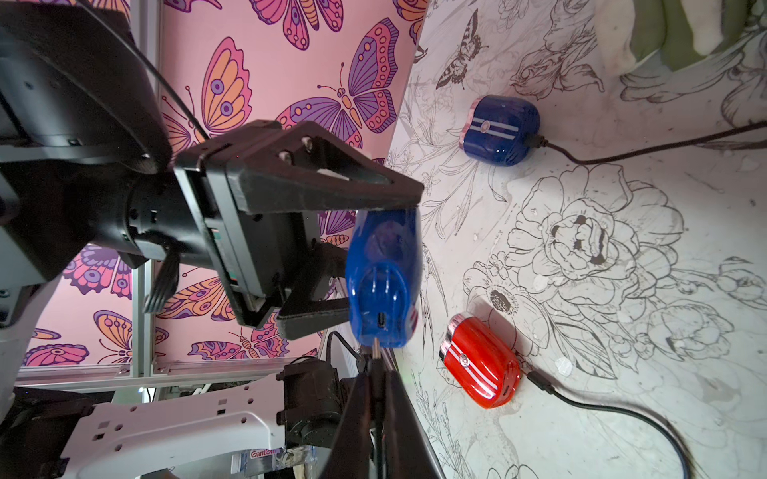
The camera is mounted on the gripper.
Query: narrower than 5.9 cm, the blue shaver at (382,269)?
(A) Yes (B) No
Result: A
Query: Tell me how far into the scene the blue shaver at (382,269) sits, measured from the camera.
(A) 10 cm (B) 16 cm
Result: A
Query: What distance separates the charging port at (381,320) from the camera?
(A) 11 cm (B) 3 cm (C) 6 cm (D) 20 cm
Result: A
